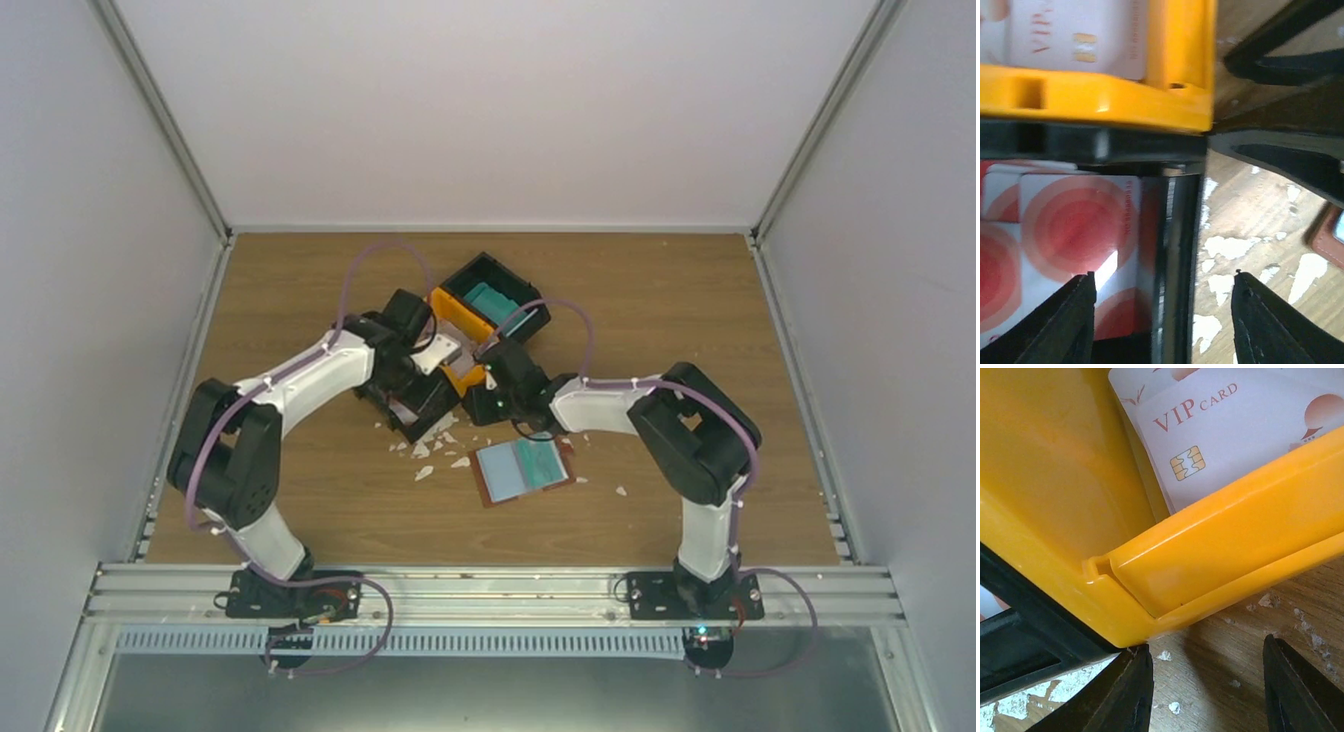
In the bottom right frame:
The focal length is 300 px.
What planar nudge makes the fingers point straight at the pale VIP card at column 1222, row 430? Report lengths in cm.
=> 0.5 cm to the right and 6.5 cm up, then it's aligned.
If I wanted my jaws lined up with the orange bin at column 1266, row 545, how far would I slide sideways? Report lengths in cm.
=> For the orange bin at column 1266, row 545: 1.3 cm to the right.
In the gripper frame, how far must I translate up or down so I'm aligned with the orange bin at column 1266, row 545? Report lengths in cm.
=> Offset is 4.4 cm up.
